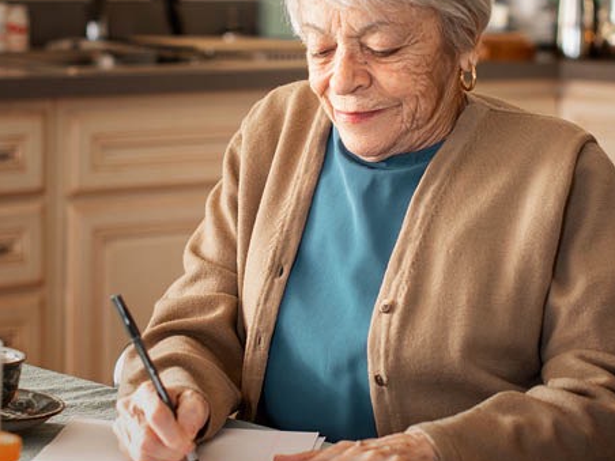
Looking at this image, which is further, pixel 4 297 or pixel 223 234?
pixel 4 297

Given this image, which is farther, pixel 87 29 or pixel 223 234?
pixel 87 29

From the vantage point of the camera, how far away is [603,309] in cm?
152

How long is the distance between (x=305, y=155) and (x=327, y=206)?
0.23 ft

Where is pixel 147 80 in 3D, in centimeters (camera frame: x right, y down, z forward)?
(-32, -30, 321)

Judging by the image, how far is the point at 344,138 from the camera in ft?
5.56

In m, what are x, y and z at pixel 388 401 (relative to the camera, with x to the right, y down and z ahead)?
(0.08, 0.17, 1.58)

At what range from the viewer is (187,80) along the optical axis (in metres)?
3.27

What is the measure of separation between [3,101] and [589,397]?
183cm

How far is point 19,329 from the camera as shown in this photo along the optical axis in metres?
3.19

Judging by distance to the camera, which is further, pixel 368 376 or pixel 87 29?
pixel 87 29

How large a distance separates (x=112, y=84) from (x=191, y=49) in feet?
1.62

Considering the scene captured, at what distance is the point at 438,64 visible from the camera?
5.50 ft

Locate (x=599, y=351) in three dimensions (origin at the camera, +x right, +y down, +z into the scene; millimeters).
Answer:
(277, 115, 1516)

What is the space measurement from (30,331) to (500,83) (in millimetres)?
1244

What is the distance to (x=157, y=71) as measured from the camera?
127 inches

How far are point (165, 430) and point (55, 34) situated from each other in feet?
8.83

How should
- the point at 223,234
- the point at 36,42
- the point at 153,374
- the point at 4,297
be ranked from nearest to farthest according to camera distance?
the point at 153,374
the point at 223,234
the point at 4,297
the point at 36,42

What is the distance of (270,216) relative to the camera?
67.3 inches

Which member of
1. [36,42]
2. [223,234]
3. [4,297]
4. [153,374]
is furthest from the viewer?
[36,42]

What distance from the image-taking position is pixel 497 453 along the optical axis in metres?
1.43

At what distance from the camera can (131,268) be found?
3293 mm
